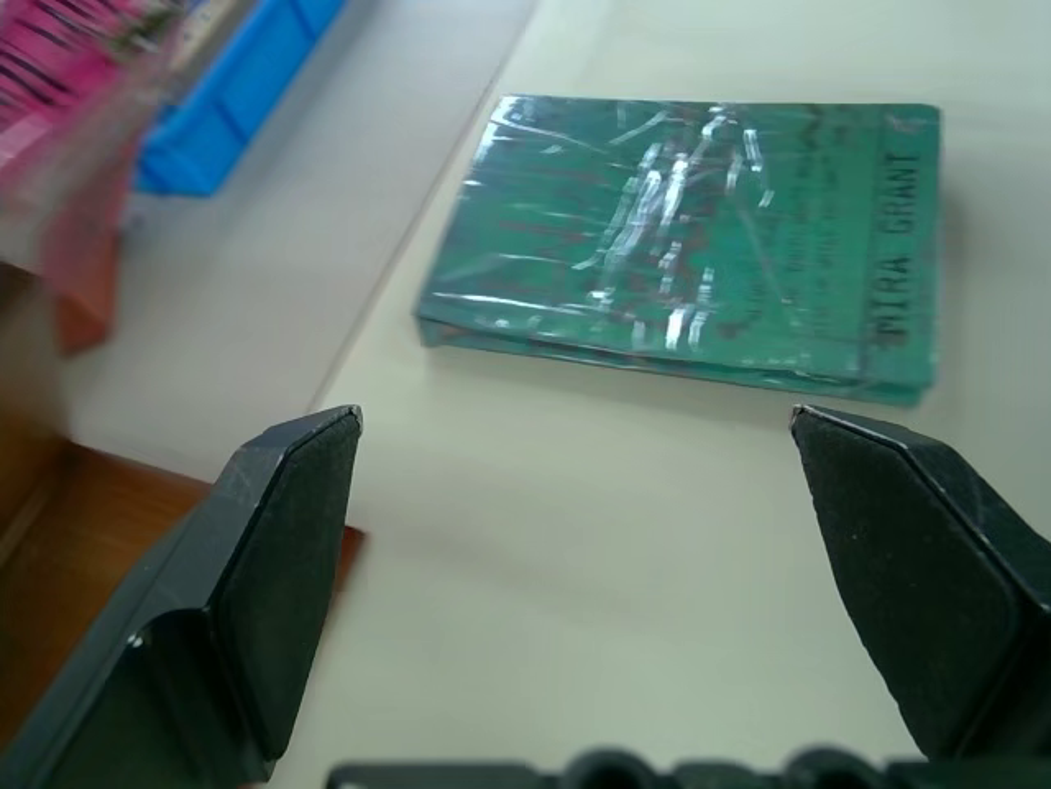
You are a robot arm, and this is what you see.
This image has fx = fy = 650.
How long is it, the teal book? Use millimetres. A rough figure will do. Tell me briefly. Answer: Measured along its longest side, the teal book is about 239 millimeters.
